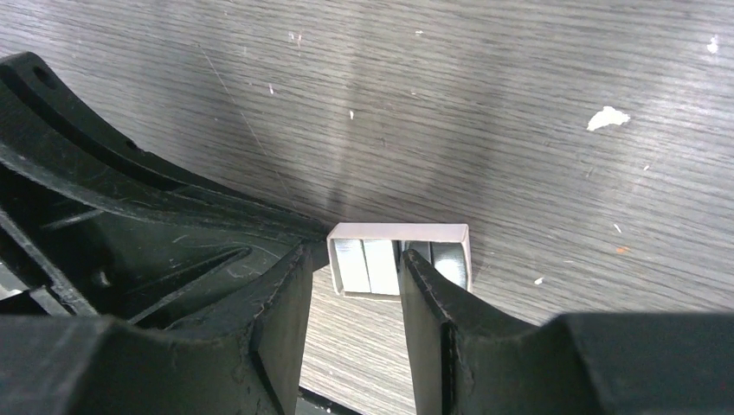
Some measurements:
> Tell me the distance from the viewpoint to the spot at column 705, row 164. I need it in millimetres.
about 107 mm
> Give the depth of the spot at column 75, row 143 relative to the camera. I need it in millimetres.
about 113 mm
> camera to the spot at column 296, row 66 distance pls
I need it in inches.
about 5.5 in
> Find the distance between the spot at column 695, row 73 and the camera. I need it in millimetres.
about 99 mm
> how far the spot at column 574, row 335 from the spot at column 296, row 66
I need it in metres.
about 0.131 m
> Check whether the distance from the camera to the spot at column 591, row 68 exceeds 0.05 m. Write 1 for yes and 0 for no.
1
